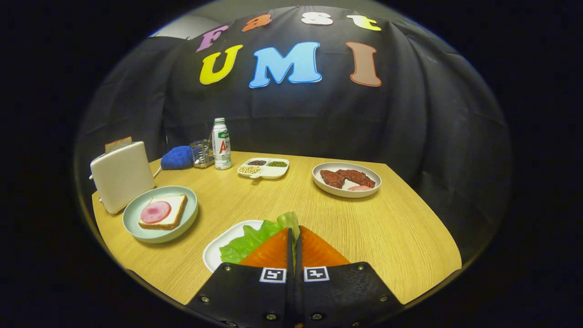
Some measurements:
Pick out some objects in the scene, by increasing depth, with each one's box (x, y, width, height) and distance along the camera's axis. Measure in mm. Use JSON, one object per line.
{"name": "cooked brown meat", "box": [320, 170, 26, 19], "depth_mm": 425}
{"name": "cooked brown meat", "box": [336, 169, 40, 19], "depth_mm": 451}
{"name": "blue cloth", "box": [161, 146, 33, 24], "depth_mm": 459}
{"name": "white bottle", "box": [212, 118, 20, 51], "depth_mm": 459}
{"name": "white plate", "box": [237, 158, 53, 21], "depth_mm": 463}
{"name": "metal wire basket", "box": [190, 139, 25, 29], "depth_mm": 490}
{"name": "white plate", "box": [312, 162, 70, 36], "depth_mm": 519}

